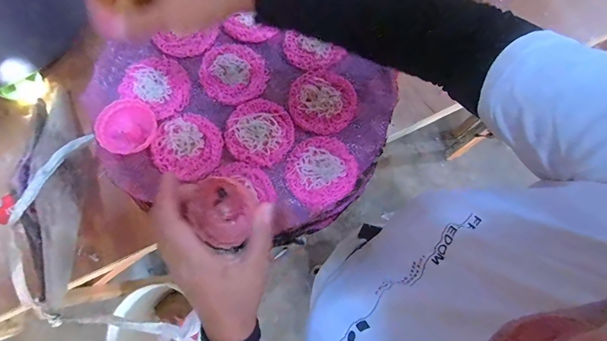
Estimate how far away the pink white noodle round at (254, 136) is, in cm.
38.9
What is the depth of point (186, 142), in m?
0.377
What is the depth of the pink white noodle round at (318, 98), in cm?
39.9
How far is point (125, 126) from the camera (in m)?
0.362
